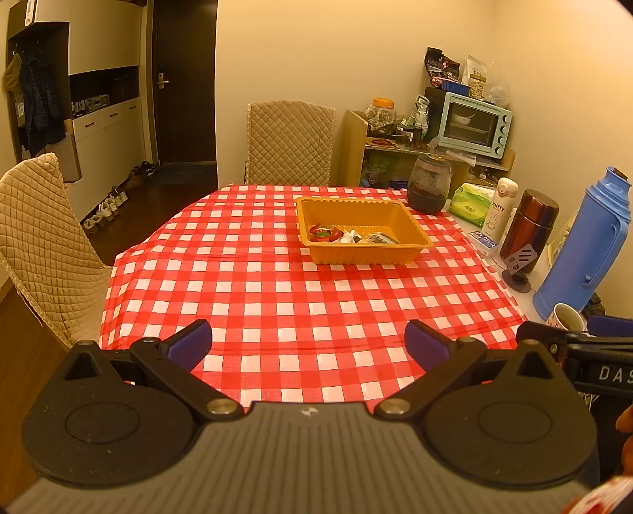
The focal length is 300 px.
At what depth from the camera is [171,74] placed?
8.503ft

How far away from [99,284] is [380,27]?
1862 mm

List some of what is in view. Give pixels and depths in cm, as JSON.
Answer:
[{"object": "orange plastic tray", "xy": [415, 233], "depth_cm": 63.7}, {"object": "red-and-white checked tablecloth", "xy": [277, 301], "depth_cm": 51.2}]

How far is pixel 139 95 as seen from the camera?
2.534m

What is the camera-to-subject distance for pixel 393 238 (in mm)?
711

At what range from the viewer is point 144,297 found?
1.580 feet

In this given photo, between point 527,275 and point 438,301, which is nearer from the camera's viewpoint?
point 438,301

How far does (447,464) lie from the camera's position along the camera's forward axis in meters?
0.040

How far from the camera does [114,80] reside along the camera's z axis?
211.8cm

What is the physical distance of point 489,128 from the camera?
1.307 metres

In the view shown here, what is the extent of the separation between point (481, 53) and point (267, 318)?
6.349ft

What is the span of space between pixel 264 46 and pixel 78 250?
1.334 m

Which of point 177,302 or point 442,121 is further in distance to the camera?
point 442,121

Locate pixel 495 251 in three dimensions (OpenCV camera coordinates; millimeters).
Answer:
(516, 5, 699)

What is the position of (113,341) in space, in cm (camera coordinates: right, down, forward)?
(-33.8, 16.0, 41.4)

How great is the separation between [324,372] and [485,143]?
156.1 cm

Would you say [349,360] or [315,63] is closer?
[349,360]

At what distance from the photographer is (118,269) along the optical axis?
1.813ft
